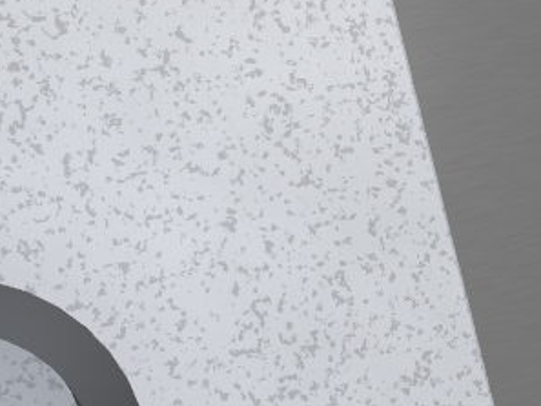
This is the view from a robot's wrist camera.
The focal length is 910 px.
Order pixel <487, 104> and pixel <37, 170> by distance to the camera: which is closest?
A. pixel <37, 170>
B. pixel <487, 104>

A

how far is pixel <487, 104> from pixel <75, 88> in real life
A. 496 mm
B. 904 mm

B

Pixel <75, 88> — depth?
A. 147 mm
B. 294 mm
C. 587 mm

B

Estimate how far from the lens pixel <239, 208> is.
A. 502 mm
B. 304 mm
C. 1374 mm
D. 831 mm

B

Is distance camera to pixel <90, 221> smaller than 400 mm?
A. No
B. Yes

B

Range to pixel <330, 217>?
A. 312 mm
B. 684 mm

A

